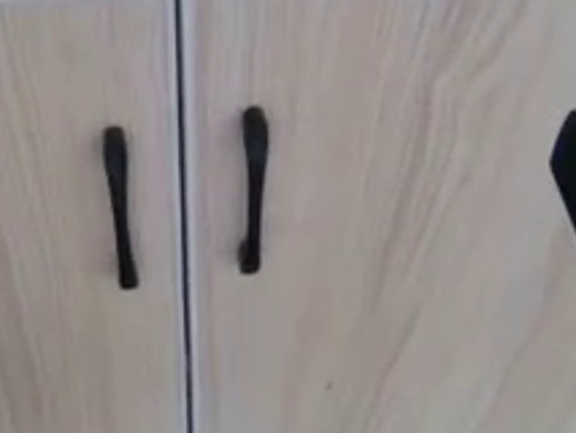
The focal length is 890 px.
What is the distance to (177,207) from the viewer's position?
1.770 ft

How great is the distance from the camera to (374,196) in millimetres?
566

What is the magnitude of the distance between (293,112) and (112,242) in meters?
0.15

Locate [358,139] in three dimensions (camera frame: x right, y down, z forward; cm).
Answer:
(3.9, -4.5, 52.1)

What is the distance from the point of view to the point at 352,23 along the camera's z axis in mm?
445

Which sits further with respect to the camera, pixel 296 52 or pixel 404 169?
pixel 404 169

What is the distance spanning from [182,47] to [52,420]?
42.1cm

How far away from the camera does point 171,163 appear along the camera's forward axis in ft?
1.66

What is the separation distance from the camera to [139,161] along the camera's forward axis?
0.50 meters

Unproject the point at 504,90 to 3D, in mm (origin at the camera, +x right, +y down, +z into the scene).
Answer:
(118, -71, 514)

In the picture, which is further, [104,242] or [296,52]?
[104,242]

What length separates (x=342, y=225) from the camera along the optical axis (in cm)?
58.9

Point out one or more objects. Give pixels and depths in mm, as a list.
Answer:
- cabinet doors (187, 236): 566 mm

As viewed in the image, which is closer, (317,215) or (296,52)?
(296,52)

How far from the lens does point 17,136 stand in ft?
1.51

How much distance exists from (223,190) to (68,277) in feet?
0.43

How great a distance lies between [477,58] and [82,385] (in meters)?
0.40

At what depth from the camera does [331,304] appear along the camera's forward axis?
0.67 meters
